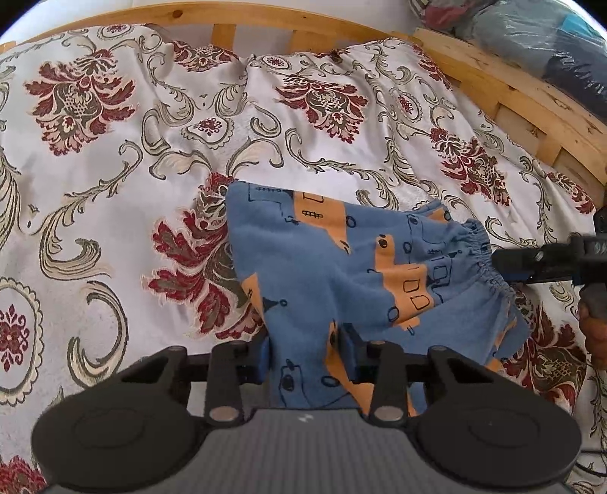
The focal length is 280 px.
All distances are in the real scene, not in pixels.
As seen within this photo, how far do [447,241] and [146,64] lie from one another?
468mm

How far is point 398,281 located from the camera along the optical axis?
0.637 feet

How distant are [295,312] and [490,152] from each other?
48.3 centimetres

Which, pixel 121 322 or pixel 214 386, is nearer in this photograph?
pixel 214 386

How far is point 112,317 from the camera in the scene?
0.466ft

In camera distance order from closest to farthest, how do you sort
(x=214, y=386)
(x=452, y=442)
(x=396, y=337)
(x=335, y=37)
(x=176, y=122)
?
(x=452, y=442) → (x=214, y=386) → (x=396, y=337) → (x=176, y=122) → (x=335, y=37)

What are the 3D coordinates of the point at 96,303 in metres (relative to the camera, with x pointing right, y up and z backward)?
(-0.135, -0.025, -0.143)

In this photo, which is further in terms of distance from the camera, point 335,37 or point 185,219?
point 335,37

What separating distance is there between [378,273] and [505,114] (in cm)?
64.2

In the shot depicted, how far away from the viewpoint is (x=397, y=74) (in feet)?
1.512

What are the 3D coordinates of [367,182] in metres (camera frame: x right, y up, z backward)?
(0.067, 0.091, -0.302)

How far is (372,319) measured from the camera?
0.544ft

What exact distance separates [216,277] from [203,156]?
14.9cm

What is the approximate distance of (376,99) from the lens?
407 mm

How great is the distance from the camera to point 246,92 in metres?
0.340

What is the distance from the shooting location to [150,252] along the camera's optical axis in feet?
0.600

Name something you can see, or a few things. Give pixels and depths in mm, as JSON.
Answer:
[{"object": "pants", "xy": [341, 274], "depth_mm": 170}, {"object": "bedspread", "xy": [113, 198], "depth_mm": 206}]

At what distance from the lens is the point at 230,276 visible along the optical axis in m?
0.194
